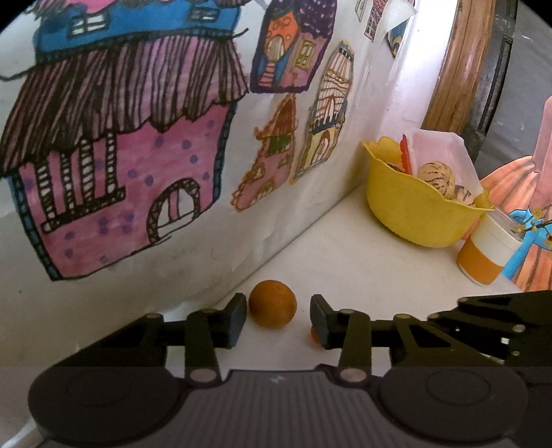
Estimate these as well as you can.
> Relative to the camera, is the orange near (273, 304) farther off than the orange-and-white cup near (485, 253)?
No.
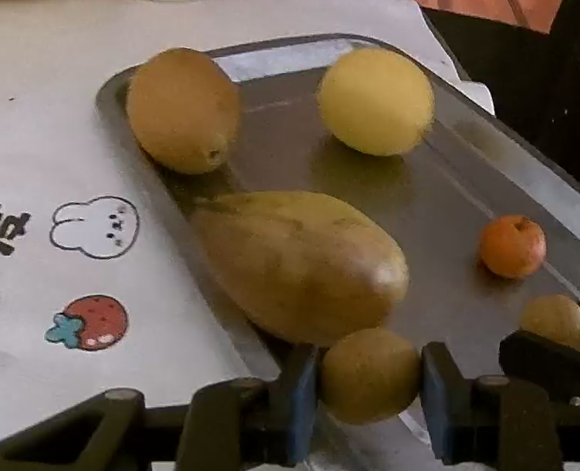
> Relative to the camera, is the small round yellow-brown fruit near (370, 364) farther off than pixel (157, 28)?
No.
